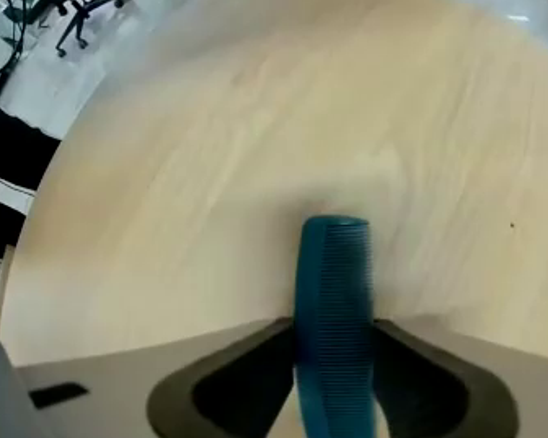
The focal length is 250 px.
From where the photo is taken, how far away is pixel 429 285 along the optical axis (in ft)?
0.312

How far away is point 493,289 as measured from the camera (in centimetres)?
8.4

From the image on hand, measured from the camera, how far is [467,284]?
8.9 cm

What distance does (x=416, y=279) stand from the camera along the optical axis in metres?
0.098
